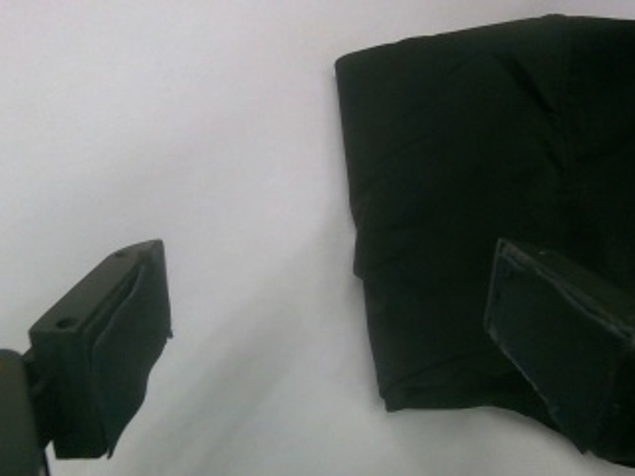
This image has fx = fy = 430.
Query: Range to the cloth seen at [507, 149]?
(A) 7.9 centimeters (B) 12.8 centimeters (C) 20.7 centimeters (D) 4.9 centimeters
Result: (C) 20.7 centimeters
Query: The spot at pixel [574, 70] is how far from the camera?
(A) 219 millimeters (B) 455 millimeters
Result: (A) 219 millimeters
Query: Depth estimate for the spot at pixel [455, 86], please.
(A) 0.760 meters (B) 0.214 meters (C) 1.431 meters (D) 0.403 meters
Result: (B) 0.214 meters
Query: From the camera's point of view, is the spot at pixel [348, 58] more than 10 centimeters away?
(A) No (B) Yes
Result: (B) Yes
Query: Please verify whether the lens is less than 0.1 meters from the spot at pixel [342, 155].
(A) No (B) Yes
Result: (A) No
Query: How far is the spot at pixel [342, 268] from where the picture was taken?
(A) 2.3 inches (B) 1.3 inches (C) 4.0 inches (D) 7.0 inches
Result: (D) 7.0 inches
